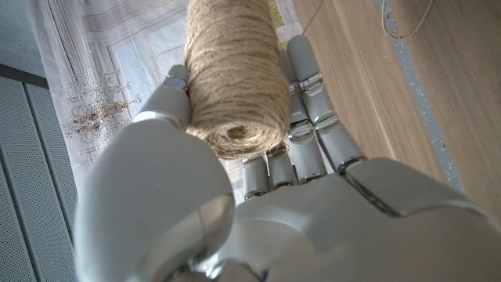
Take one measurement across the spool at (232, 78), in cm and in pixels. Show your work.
Real span ≈ 5.1 cm
Endpoints: (189, 80), (283, 76)
Span in the image = √((283 − 189)² + (80 − 76)²) = 94 px
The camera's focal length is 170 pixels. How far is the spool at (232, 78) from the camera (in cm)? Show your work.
Distance from the camera = focal length × real span ÷ span in the image = 170 × 5.1 ÷ 94 = 9.2 cm
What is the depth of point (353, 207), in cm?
6.1
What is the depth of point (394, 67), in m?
0.290
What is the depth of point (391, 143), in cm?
35.4
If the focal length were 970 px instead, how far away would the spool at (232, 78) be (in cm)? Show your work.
Distance from the camera = focal length × real span ÷ span in the image = 970 × 5.1 ÷ 94 = 52.6 cm
